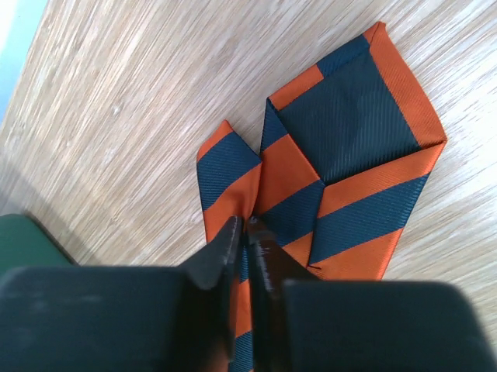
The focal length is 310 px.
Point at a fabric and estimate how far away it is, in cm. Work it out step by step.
Pixel: (354, 139)
Endpoints: (272, 95), (385, 270)
Apparent size = √((385 − 272)² + (270 − 95)²) = 208 px
True size ≈ 8.7 cm
Distance from the camera = focal length × true size ÷ apparent size = 310 × 8.7 ÷ 208 = 13.0 cm
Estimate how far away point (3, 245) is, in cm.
19.7
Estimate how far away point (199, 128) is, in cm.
14.8
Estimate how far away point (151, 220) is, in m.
0.179
